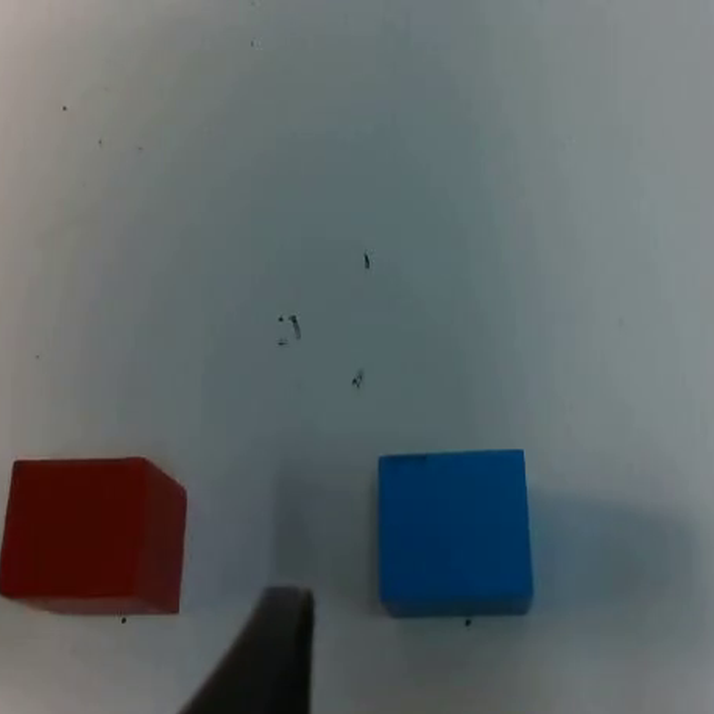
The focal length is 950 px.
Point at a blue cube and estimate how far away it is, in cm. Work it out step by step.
Pixel: (452, 529)
Endpoints: (376, 539), (529, 532)
Size in the image = √((529 - 376)² + (539 - 532)²) = 153 px
Physical size ≈ 5.1 cm
Distance = focal length · physical size / size in the image = 950 · 5.1 / 153 = 31.7 cm
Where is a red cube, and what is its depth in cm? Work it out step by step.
Pixel: (95, 532)
Endpoints: (3, 531), (185, 539)
Size in the image = √((185 - 3)² + (539 - 531)²) = 182 px
Physical size ≈ 6.9 cm
Distance = focal length · physical size / size in the image = 950 · 6.9 / 182 = 36.0 cm
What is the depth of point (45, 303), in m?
0.43
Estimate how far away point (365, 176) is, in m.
0.43
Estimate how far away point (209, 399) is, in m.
0.40
